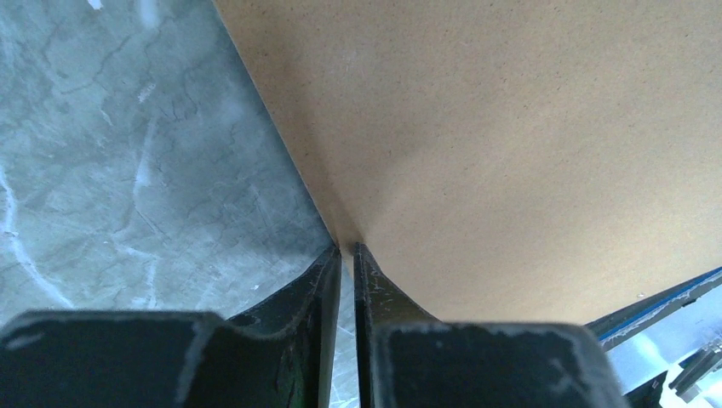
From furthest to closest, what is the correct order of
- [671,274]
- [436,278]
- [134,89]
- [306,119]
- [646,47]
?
1. [671,274]
2. [436,278]
3. [646,47]
4. [306,119]
5. [134,89]

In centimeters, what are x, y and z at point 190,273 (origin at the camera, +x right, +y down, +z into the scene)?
(-6.0, 2.4, 13.0)

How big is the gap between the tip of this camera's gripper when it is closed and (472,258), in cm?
7.2

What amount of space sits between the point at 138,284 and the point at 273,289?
0.049 metres

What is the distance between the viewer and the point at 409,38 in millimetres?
102

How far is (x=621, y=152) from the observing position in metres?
0.169

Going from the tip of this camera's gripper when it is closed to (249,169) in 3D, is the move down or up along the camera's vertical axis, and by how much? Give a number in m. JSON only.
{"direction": "up", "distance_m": 0.029}

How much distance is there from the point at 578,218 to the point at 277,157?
0.535ft

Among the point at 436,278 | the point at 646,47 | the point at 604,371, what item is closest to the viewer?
the point at 604,371

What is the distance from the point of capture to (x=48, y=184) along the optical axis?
0.095 meters

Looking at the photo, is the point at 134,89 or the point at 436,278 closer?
the point at 134,89

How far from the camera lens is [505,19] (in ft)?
0.353

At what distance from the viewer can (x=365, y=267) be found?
112mm

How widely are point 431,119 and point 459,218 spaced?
0.054m

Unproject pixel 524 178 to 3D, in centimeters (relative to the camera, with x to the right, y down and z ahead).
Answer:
(7.1, -1.2, 15.8)

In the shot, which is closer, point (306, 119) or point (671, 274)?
point (306, 119)

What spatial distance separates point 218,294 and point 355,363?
0.110 m

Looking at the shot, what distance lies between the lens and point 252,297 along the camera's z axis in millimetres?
150

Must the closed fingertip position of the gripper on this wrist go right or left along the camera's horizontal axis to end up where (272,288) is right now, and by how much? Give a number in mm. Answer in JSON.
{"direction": "left", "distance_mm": 30}

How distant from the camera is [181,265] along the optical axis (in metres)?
0.127

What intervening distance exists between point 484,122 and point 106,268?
0.446 feet

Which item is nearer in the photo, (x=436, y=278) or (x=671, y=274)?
(x=436, y=278)

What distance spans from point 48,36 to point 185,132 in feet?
0.108

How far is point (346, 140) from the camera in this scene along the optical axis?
0.385 ft

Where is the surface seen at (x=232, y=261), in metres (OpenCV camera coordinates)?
(-0.047, 0.020, 0.134)

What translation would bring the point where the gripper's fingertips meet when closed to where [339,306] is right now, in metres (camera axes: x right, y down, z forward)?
(-0.004, 0.030, 0.026)

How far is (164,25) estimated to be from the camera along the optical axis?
8.3 centimetres
